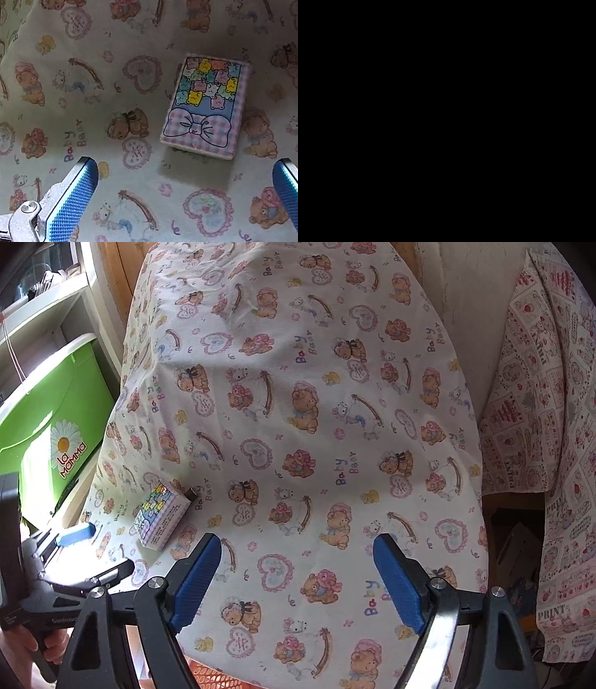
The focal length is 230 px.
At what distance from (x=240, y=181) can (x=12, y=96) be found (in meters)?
0.222

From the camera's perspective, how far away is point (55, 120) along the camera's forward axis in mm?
211

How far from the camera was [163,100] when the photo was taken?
0.658 ft

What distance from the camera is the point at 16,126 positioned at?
8.40 inches

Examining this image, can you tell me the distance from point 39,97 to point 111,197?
0.390 feet

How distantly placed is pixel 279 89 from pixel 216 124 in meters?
0.087

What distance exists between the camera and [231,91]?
14.9cm

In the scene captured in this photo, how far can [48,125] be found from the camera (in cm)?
21.1

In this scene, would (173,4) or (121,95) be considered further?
(121,95)

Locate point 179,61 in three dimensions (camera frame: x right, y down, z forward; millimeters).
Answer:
(26, -53, 195)

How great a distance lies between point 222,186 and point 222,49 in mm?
118

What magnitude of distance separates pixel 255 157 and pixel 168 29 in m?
0.124

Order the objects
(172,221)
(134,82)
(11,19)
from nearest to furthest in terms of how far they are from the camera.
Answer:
(172,221)
(134,82)
(11,19)

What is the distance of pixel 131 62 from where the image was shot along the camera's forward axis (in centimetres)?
18.9

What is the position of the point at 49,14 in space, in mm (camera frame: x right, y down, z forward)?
(-84, -82, 156)

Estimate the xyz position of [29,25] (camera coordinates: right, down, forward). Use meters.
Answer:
(-0.104, -0.075, 0.159)

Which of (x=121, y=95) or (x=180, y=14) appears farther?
(x=121, y=95)

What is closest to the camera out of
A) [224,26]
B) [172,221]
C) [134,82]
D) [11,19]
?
[172,221]

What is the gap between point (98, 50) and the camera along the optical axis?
182 millimetres

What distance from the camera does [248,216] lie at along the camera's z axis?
13.8 cm

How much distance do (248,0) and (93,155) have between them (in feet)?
0.616

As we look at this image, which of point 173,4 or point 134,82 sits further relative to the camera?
point 134,82

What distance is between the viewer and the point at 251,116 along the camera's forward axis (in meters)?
0.176
